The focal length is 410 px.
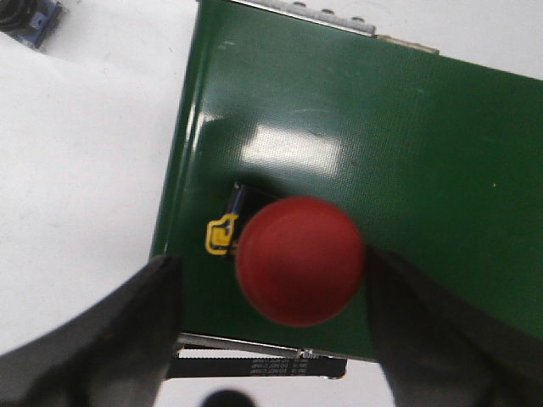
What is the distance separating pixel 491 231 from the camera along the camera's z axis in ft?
0.68

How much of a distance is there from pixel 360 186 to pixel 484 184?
0.204ft

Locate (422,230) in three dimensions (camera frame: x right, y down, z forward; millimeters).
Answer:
(73, 22, 204)

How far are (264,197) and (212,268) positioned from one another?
4.2cm

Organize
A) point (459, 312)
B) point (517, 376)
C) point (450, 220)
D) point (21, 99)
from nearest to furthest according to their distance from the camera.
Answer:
point (517, 376)
point (459, 312)
point (450, 220)
point (21, 99)

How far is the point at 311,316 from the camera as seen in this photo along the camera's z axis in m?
0.13

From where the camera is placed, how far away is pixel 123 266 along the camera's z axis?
25.7cm

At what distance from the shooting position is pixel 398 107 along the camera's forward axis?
19.5 centimetres

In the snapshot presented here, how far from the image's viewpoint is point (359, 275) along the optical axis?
0.13 m

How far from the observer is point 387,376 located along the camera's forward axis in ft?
0.37

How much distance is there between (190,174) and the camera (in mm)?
188

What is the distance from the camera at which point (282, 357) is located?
0.22 meters

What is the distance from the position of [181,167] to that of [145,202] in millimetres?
78

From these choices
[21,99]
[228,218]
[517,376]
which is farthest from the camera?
[21,99]

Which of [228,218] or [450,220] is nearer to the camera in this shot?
[228,218]

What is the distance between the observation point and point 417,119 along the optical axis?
0.20 meters

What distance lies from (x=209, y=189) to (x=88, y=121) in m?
0.10

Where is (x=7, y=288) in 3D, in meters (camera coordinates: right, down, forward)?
(-0.159, 0.062, 0.251)

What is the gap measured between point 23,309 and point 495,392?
0.27 m

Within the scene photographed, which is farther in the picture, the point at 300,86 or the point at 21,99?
the point at 21,99

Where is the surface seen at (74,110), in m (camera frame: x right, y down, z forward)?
(-0.115, -0.043, 0.244)

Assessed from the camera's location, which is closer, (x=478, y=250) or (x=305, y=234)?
(x=305, y=234)

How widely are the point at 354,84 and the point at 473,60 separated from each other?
12.0 cm
